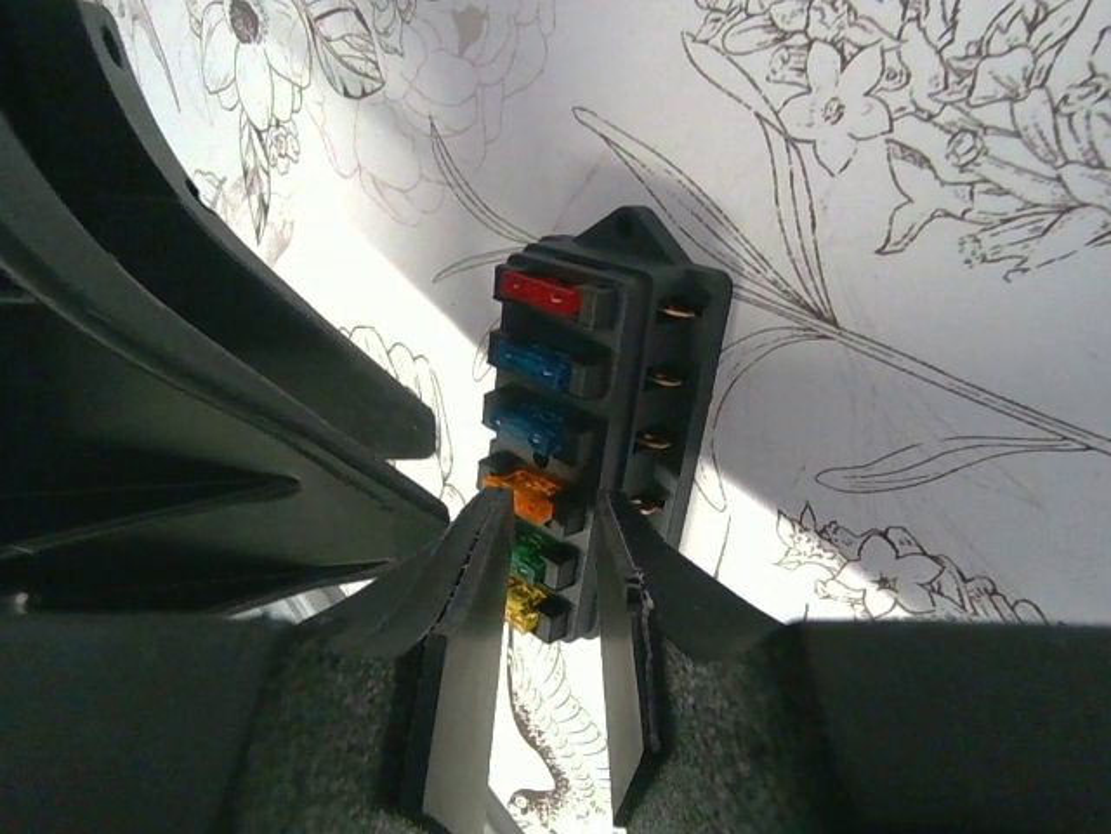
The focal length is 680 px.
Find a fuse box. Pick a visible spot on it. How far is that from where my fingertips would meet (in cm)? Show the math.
Where the fingertips would meet: pixel (534, 503), depth: about 14.9 cm
Fuse box: pixel (608, 337), depth: about 13.9 cm
Ahead = object depth - fingertip depth = 13.9 - 14.9 = -1.0 cm
Right of the fingertips: about 1.5 cm
Down from the fingertips: about -3.5 cm
Total distance = sqrt(ahead^2 + right^2 + down^2) = sqrt((-1.0)^2 + 1.5^2 + (-3.5)^2) = 3.9 cm
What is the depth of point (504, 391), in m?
0.161
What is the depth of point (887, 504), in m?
0.137
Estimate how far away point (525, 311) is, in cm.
15.1
